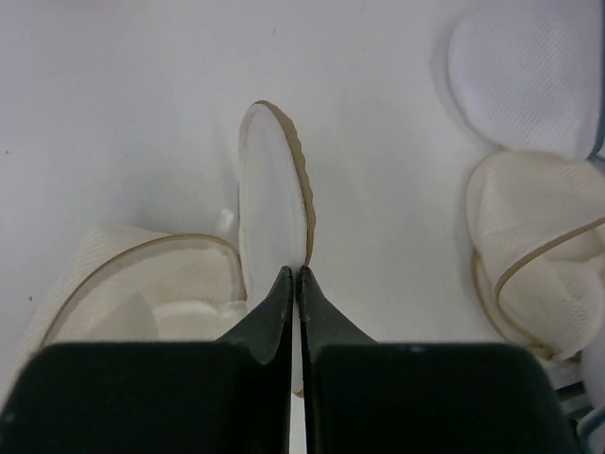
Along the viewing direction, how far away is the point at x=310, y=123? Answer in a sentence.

Measured from the camera, the point at x=310, y=123 is 0.371 meters away.

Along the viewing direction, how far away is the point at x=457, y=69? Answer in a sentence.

Measured from the camera, the point at x=457, y=69 is 0.369 meters away.

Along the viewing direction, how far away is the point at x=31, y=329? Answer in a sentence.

Measured from the camera, the point at x=31, y=329 is 0.300 meters away.

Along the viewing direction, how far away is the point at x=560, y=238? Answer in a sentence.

Measured from the camera, the point at x=560, y=238 is 0.282 meters away.

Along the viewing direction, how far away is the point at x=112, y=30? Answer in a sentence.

Measured from the camera, the point at x=112, y=30 is 0.372 meters away.

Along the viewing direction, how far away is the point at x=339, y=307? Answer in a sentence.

Measured from the camera, the point at x=339, y=307 is 0.332 meters away.

